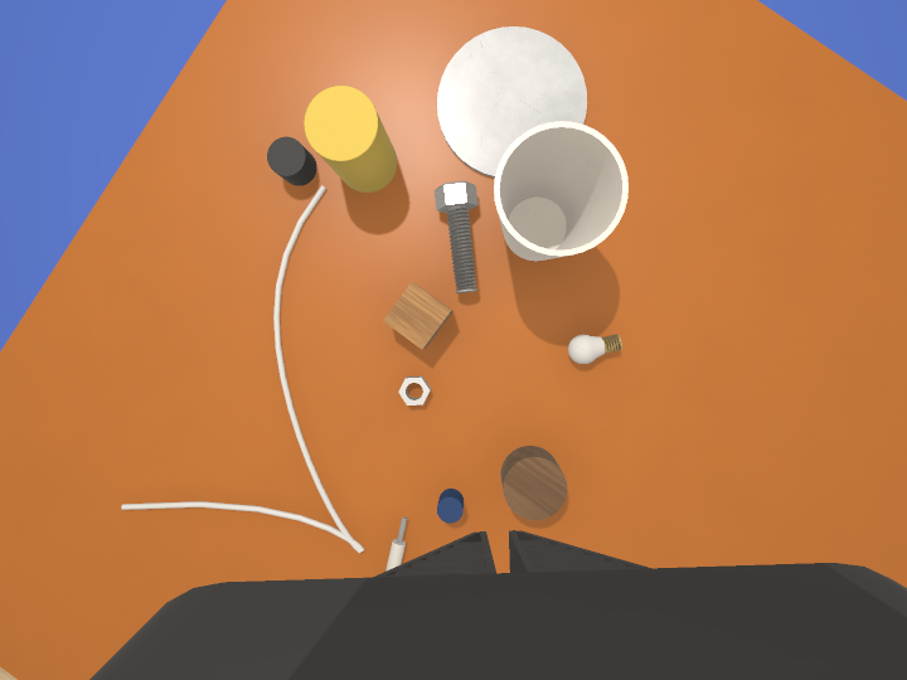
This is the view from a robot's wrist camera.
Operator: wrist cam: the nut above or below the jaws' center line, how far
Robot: 0.008m up
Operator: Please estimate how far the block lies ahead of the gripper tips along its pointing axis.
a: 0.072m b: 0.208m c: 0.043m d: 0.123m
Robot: b: 0.208m
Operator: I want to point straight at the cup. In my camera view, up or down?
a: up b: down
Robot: a: up
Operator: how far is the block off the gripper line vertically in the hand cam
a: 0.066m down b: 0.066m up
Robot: b: 0.066m up
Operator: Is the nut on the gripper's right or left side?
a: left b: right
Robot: a: left
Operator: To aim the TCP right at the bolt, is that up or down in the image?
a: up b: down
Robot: a: up
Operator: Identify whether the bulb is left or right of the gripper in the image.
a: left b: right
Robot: b: right
